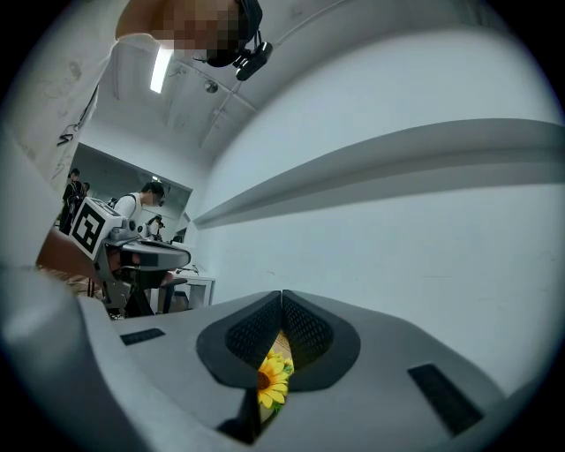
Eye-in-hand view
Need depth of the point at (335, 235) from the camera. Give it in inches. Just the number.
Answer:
21.1
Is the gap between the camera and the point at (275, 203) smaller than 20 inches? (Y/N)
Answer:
N.
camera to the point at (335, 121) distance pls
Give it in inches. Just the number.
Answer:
19.4
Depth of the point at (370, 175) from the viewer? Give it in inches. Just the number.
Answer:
19.2
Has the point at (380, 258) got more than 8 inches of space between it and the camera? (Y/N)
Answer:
Y.
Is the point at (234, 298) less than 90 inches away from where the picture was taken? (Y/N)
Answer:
Y.
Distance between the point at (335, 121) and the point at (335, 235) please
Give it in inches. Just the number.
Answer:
20.2
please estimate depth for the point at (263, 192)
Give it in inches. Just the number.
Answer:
34.9
